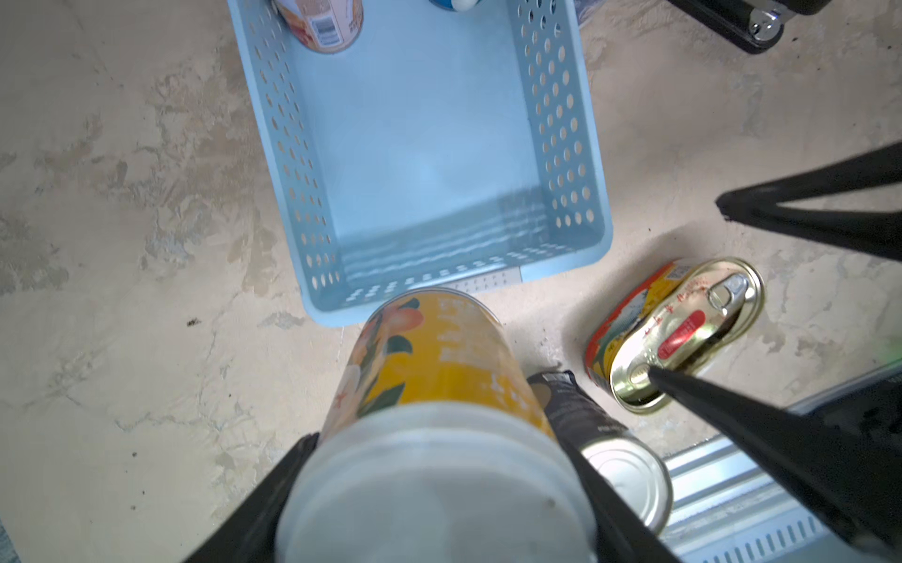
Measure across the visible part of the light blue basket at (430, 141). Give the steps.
Real size ≈ 21.1 cm
Edges: (269, 166), (588, 91)
Size in pixels = sqrt((588 - 269)^2 + (166 - 91)^2) = 328 px
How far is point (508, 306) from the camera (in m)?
0.293
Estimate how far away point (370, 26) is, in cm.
26.8
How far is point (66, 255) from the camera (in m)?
0.277
